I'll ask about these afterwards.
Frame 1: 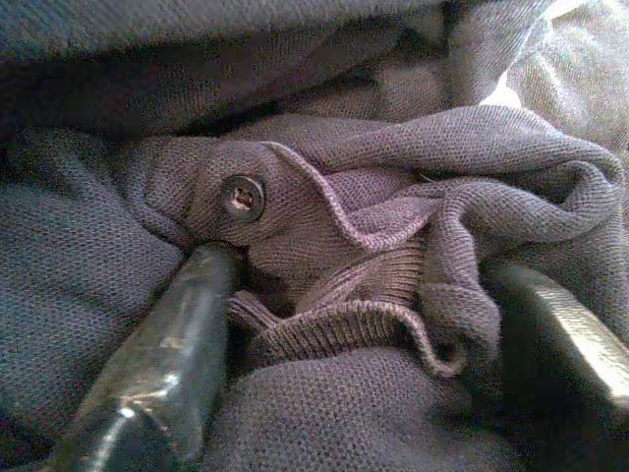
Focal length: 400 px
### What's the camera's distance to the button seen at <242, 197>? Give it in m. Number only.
0.085

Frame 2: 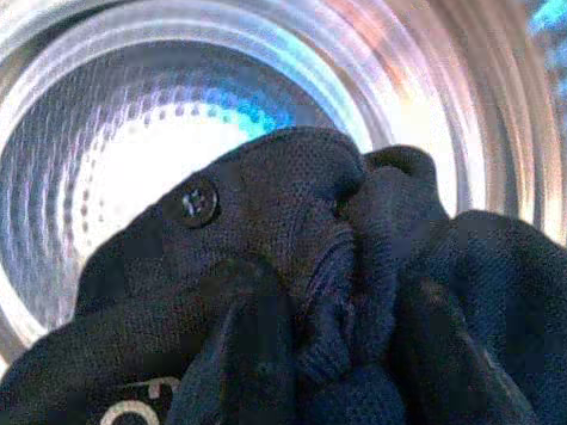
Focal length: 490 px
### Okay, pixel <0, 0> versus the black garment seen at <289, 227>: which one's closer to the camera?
black garment seen at <289, 227>

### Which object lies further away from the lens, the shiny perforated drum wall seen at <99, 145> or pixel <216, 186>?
shiny perforated drum wall seen at <99, 145>

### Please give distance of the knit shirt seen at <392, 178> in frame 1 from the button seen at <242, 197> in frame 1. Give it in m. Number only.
0.033

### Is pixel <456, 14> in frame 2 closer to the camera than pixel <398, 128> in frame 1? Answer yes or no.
no

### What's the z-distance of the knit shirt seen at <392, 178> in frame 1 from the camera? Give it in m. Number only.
0.087

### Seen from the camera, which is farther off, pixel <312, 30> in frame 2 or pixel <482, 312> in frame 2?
pixel <312, 30> in frame 2

